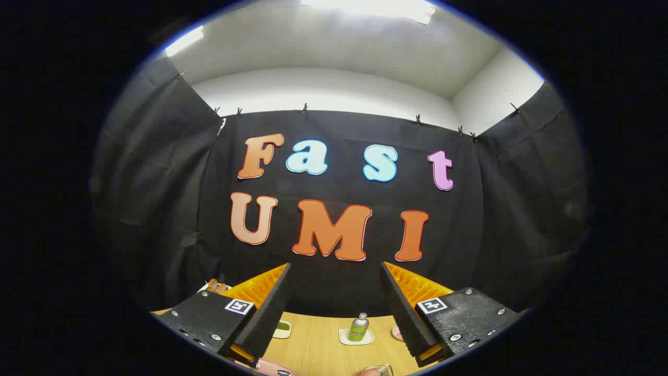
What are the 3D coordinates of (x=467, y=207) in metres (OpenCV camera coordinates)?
(0.798, 0.085, 0.836)

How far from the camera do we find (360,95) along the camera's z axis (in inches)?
54.82

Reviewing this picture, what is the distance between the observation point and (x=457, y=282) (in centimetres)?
69.3

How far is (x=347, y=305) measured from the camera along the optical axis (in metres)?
0.70

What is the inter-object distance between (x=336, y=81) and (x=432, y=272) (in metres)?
2.07

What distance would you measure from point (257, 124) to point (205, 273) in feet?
4.10

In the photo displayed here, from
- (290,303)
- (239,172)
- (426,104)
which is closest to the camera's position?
(290,303)

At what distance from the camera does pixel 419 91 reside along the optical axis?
5.120 ft

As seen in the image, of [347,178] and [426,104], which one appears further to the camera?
[426,104]

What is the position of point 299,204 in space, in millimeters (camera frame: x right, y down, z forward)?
(-196, 54, 846)

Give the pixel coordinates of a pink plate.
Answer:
(269,365)

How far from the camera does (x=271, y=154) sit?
0.95m

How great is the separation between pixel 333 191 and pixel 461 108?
2198mm

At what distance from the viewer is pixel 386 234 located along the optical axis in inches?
31.34

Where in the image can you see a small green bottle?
[358, 327]

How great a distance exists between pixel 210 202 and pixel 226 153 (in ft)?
1.33

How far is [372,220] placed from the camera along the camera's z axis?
2.682 ft

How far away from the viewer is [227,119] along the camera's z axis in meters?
1.09

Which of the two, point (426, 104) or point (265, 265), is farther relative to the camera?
point (426, 104)

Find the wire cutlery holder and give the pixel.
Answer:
(385, 369)

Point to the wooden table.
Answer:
(312, 344)

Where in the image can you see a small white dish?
[282, 332]
